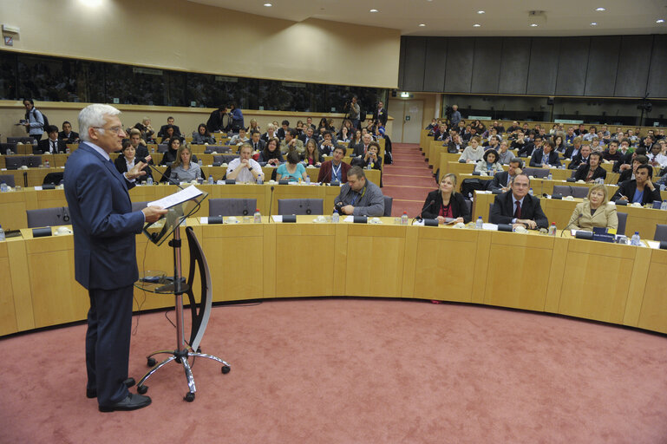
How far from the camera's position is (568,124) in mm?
18688

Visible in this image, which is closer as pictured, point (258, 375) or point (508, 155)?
point (258, 375)

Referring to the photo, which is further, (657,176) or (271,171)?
(657,176)

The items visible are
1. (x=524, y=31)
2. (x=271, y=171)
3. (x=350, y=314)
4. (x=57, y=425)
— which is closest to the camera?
(x=57, y=425)

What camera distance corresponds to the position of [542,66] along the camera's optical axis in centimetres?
1908

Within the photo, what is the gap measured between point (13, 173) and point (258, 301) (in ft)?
17.0

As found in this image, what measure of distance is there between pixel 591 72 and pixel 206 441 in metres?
20.5

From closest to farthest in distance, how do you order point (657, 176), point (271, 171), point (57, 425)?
point (57, 425)
point (271, 171)
point (657, 176)

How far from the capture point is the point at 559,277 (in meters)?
4.47

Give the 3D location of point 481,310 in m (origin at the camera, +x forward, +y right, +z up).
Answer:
(4.63, 1.44, -0.86)

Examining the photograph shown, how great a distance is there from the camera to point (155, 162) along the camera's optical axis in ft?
32.0

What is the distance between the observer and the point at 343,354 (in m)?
3.63

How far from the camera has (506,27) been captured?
56.1 ft

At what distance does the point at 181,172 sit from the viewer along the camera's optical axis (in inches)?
264

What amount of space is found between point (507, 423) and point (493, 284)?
1896 millimetres

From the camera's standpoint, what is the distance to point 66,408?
2.87 metres

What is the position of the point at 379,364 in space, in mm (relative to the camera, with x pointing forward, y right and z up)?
(3496, 338, -1049)

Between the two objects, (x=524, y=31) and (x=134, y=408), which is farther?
(x=524, y=31)

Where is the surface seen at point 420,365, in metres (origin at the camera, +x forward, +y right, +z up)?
(3.52, 0.64, -1.06)

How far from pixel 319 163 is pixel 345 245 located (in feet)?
15.1

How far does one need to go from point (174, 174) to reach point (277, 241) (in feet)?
9.43

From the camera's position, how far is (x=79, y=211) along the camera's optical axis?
2.56 m

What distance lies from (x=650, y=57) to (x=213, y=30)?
15864 millimetres
